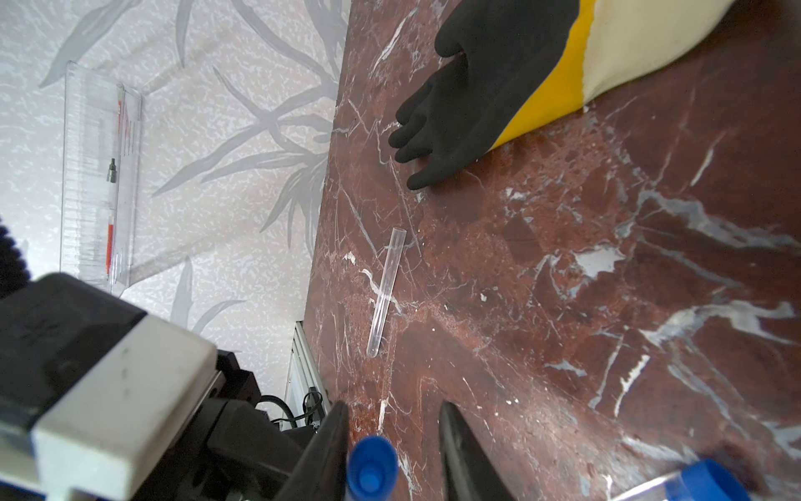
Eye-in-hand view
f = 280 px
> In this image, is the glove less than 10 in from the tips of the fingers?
yes
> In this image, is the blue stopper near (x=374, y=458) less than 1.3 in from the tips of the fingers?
yes
